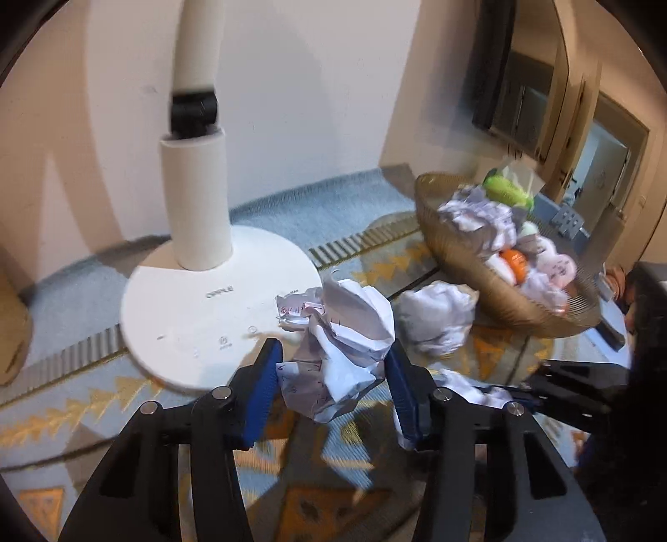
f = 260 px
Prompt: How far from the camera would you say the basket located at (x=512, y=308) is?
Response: 0.154 m

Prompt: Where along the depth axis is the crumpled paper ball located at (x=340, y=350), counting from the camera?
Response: 0.107 m

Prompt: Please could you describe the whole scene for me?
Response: Two black gripper fingers with blue pads are on either side of a crumpled white paper ball, above a patterned fabric in blue, grey and orange tones. Behind them are a round white base with an upright post, more crumpled paper, and a basket holding paper and colourful items. A pale wall fills the background, with an open doorway at the upper right.

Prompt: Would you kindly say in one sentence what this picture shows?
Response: A dark gripper with blue inner pads is closed around or positioned at a crumpled piece of white paper, with a tilted bowl-like basket of assorted items behind it.

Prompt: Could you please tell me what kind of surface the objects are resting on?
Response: A patterned woven cloth or rug.

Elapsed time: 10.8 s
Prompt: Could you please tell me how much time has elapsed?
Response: The elapsed time is 10.8 seconds.

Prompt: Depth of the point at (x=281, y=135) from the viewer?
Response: 0.233 m

